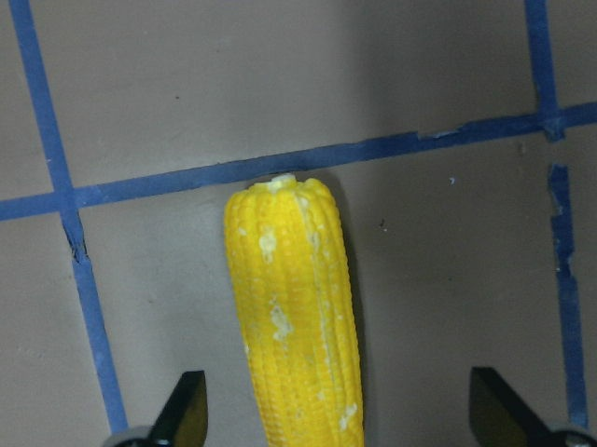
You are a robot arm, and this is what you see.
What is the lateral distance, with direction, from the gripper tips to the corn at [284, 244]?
left: 1.9 centimeters
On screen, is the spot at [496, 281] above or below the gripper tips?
above
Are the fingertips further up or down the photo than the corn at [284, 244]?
down
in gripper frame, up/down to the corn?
up: 4.9 centimeters
